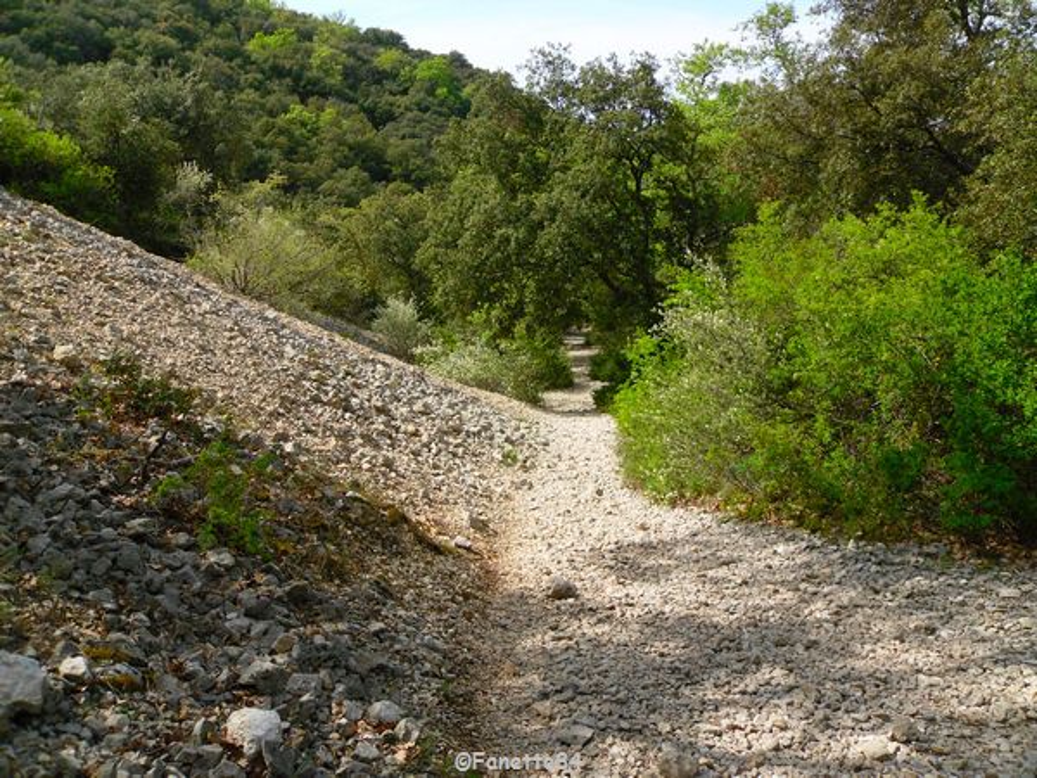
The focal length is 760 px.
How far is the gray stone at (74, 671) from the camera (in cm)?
308.2
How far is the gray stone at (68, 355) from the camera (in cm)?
609.0
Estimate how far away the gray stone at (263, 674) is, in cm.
368.8
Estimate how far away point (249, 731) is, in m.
3.254
